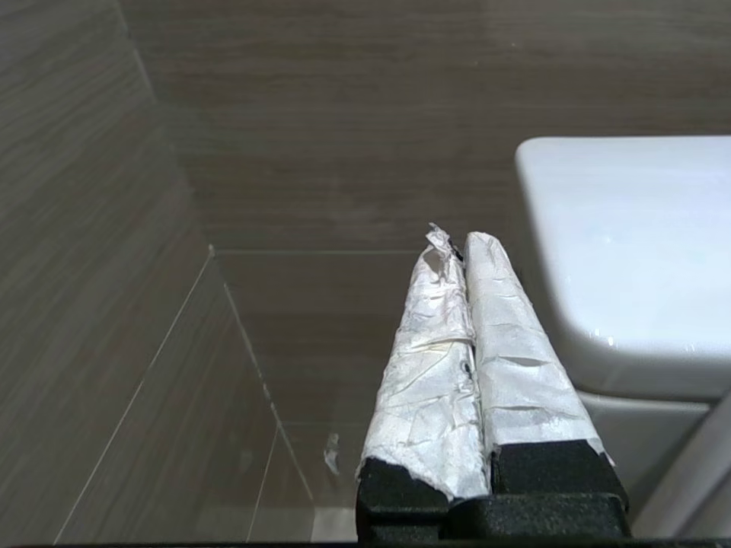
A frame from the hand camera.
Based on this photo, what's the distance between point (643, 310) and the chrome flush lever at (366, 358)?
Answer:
I don't see any chrome flush lever in this image.
Where in the image can you see the tank?
Answer:
(687, 243)
